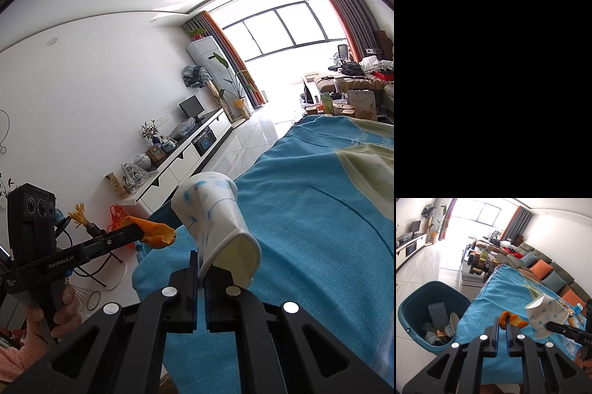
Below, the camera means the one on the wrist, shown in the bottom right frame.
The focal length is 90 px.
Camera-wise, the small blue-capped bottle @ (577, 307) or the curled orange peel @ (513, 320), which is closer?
The curled orange peel, I think.
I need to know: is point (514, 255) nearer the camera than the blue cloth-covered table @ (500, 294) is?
No
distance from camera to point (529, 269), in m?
It's 1.875 m away.
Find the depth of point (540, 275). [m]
About 1.661 m from the camera.
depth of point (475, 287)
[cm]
That's 79.6 cm.
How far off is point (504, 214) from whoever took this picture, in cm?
I'd say 326.3 cm.
